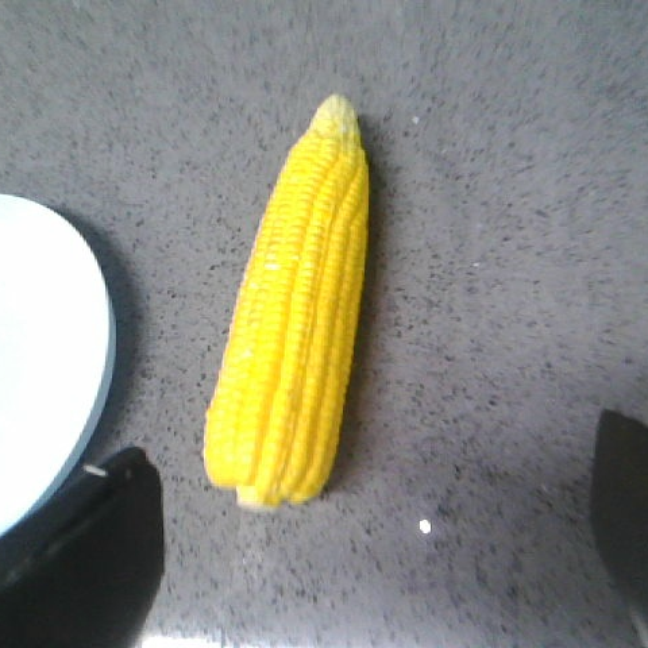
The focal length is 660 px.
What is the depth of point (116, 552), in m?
0.10
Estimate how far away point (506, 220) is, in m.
0.30
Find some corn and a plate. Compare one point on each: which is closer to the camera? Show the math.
Corn: at (274, 412), depth: about 24.0 cm
Plate: at (26, 307), depth: about 33.2 cm
Compare the depths: 24.0 < 33.2
Answer: corn
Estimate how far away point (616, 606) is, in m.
0.24
